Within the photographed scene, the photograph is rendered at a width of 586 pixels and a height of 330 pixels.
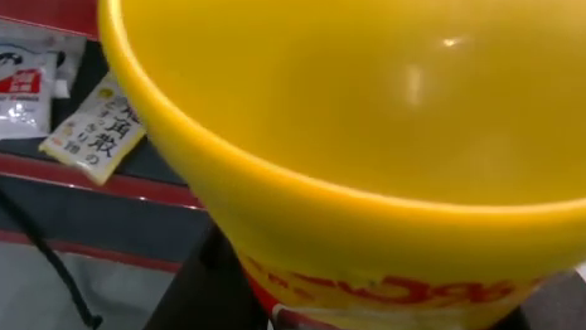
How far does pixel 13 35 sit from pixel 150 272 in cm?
63.6

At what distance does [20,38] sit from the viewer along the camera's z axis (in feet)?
2.48

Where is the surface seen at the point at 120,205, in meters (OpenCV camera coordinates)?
(-0.433, 0.104, 1.093)

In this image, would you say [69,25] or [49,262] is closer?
[69,25]

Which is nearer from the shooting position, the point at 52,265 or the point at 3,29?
the point at 3,29

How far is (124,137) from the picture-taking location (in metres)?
0.72

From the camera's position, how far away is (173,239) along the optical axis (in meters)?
1.07

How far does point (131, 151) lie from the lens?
733mm

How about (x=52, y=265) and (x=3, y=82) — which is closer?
(x=3, y=82)

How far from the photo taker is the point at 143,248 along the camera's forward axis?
1058mm

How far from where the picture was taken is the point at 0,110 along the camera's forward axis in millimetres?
729

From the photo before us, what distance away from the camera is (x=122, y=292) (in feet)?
3.65

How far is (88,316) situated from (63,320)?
0.188 feet

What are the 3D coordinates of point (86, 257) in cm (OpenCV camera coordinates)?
(-53.6, 24.3, 113.6)

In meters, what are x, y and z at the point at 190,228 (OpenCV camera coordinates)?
(-0.255, 0.162, 1.079)

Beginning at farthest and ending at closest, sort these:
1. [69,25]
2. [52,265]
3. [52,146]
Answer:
[52,265], [52,146], [69,25]

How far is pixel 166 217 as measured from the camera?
1.09 meters

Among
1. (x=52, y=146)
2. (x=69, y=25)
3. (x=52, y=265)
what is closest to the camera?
(x=69, y=25)

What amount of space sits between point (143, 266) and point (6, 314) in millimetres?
351

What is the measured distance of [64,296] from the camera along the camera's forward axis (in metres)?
1.10

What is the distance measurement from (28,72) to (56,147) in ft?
0.48

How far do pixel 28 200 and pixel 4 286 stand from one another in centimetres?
22.5

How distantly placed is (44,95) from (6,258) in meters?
0.62
